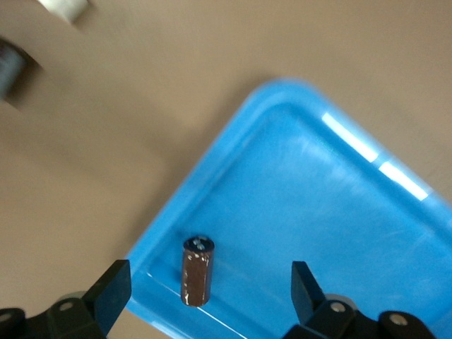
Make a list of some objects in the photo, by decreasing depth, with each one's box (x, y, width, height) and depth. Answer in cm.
blue plastic tray: [128, 80, 324, 259]; 25.5 cm
brown cylinder: [181, 236, 34, 71]; 24.2 cm

